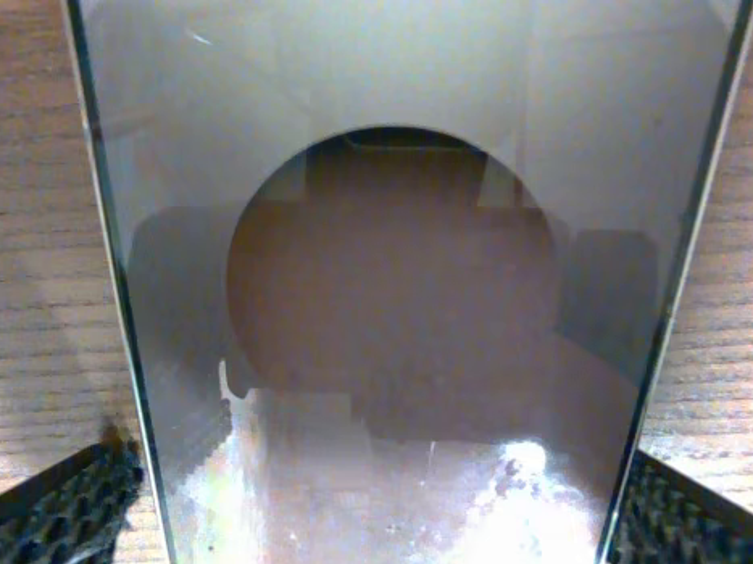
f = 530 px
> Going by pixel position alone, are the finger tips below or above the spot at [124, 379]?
below
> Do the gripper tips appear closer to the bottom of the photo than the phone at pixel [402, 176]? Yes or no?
yes
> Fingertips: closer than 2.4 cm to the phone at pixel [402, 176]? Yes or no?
no
